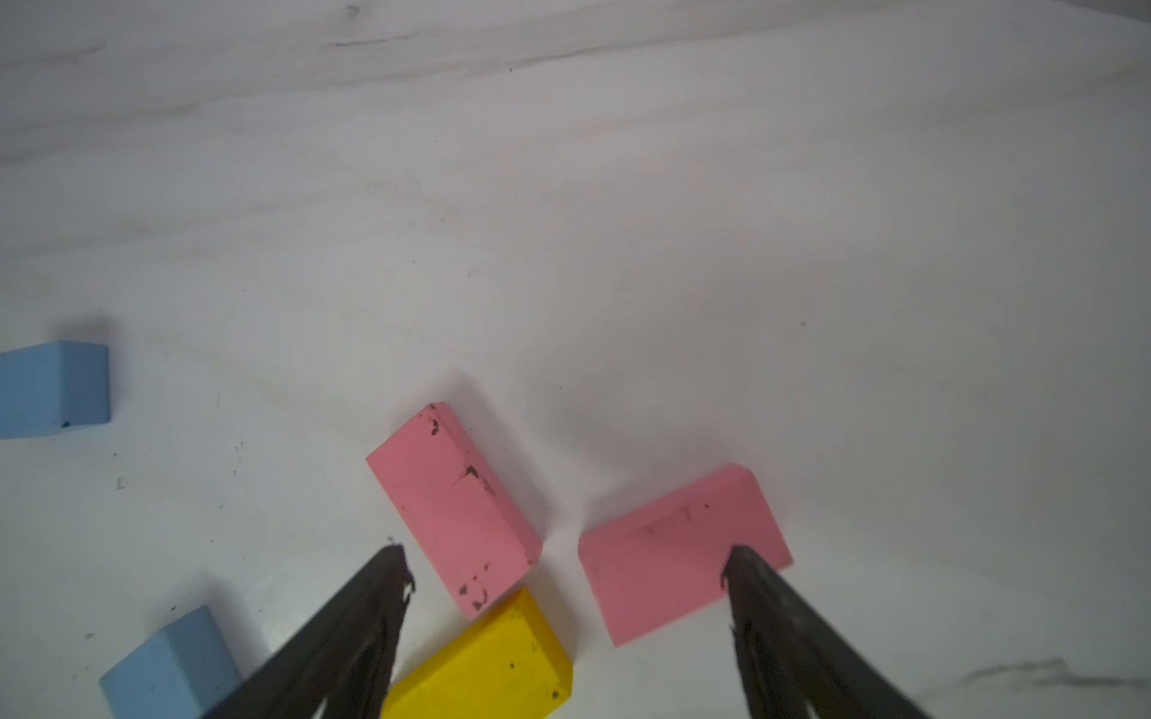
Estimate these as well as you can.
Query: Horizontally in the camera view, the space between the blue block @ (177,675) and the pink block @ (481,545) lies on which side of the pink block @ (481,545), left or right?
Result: Left
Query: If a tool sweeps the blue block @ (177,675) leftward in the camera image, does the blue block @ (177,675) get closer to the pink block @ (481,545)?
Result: No
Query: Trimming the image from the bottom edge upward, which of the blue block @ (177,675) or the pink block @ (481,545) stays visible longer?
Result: The pink block
